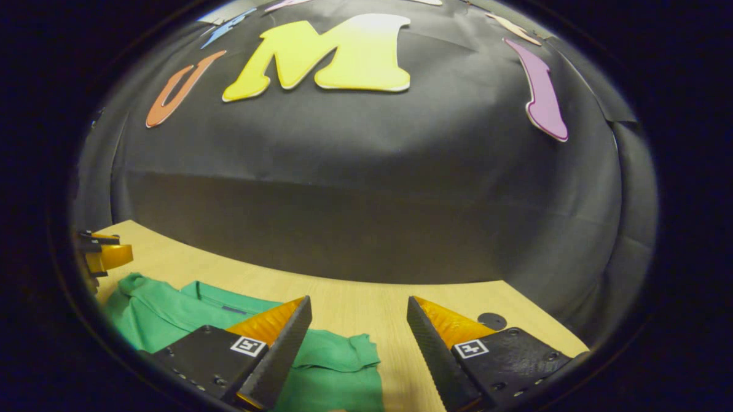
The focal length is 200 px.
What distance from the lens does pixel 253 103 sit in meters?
0.254

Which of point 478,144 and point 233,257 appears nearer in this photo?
point 478,144

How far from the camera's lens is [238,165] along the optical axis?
0.258 metres

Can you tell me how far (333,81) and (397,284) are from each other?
16.04 inches

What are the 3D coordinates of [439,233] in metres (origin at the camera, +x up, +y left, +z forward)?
(-0.048, -0.115, 0.292)

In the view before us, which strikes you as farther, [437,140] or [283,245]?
[283,245]

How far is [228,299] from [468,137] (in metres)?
0.436

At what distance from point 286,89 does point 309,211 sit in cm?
23.8

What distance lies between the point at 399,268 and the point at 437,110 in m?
0.292

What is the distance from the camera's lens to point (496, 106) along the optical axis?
229 millimetres

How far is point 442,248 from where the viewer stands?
0.303 metres

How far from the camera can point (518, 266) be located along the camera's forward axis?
0.321m

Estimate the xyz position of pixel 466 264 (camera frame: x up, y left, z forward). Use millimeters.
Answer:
(-122, -188, 318)

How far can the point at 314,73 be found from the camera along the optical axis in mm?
250

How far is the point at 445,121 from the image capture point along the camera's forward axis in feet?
0.797

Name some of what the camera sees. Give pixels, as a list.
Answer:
- shirt (337, 369)

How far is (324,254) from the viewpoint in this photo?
0.304 metres
